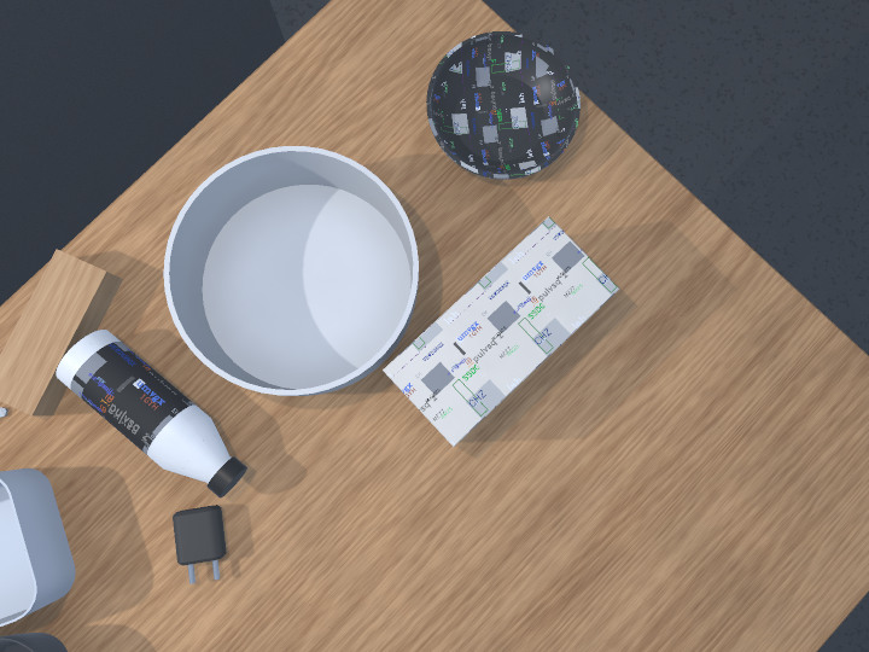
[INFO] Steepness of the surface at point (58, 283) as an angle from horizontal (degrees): 0
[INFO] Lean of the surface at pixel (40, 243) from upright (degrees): 0
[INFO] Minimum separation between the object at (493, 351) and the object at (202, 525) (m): 0.167
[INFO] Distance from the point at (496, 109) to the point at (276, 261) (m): 0.227
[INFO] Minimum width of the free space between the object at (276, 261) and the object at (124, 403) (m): 0.036
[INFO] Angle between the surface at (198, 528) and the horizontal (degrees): 0
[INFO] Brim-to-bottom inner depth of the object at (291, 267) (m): 0.069
